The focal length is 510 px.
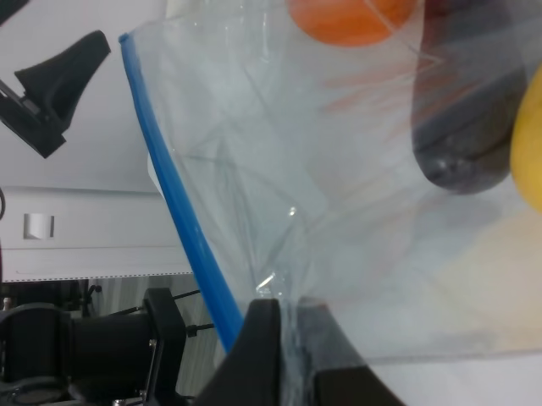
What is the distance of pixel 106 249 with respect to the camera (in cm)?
157.5

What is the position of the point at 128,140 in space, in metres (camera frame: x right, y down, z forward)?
(-0.263, -0.114, 0.942)

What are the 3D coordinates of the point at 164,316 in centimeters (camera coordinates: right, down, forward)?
(-12.5, 13.1, 60.0)

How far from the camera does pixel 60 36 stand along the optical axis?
72.3cm

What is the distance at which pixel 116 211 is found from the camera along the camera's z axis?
1466 millimetres

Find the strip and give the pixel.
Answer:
(178, 220)

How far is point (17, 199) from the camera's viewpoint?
133.5 cm

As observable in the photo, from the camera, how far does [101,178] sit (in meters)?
1.003

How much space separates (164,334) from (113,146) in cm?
48.3

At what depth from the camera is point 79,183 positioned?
1005 mm

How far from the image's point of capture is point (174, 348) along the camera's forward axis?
57.6 cm

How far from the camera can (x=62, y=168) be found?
966 mm
